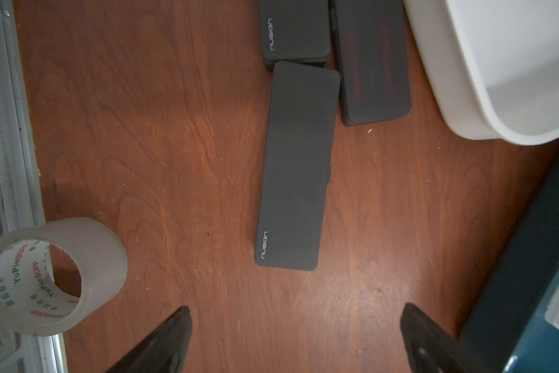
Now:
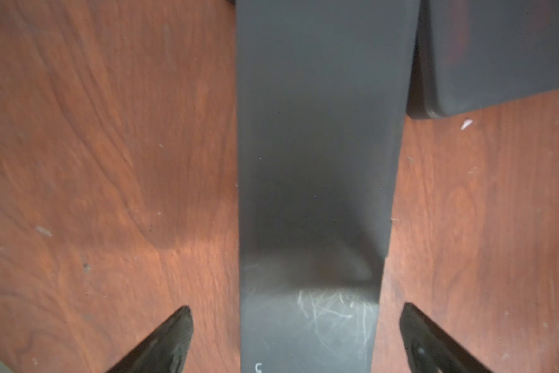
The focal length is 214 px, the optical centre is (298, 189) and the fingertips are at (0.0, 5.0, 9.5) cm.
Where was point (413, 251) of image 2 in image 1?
[347, 192]
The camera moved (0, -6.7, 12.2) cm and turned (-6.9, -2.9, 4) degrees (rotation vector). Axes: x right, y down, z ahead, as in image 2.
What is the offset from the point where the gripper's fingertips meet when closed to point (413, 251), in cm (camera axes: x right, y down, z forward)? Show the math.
Match in image 1: (347, 192)
Lens distortion: small
Without the rotation = (347, 192) rotated by (6.9, 2.9, -4) degrees = (358, 162)
Parallax in y = 162 - 251 = -89 px
Pixels from centre = 162 - 189 = -27 px
Depth = (focal length * move down - pixels from centre * move ahead) / parallax = (214 * (-6.7) - (-27) * 12.2) / (-89) = (-1433.8 - (-329.4)) / (-89) = -1104.4 / (-89) = 12.4 cm
Right of the camera ~ 6.7 cm
Down from the camera ~ 3.4 cm
From the fingertips = (right, down, depth) - fingertips = (6.7, 3.4, 12.4) - (0.0, 5.0, 9.5) = (6.7, -1.6, 2.9) cm
Between the fingers? no
